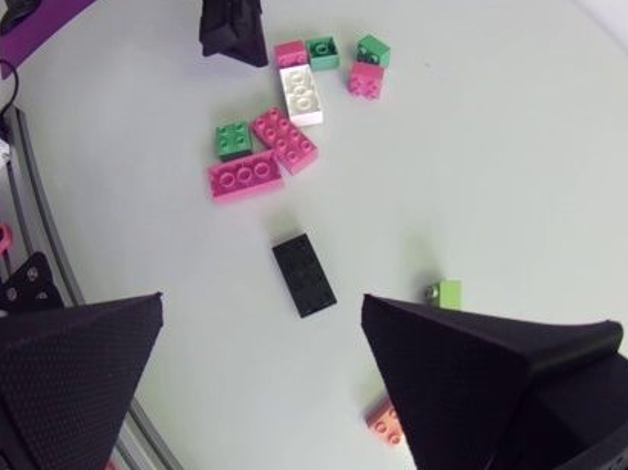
Input: From the camera's view, can you rule out the black brick near (305, 274) being to the right of the lime brick near (446, 291)?
[1] yes [2] no
Output: [1] yes
Input: Panning a tight window horizontally from the black brick near (305, 274) toward the lime brick near (446, 291): is that a pan to the left or right?
[1] left [2] right
Output: [2] right
